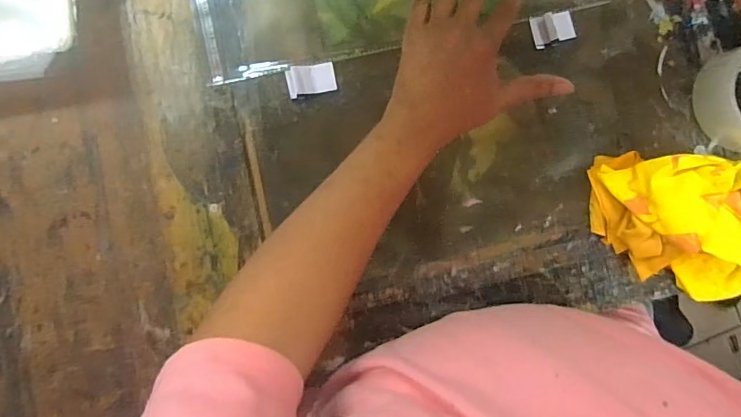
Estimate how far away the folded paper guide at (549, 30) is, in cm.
46.1
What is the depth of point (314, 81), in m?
0.442
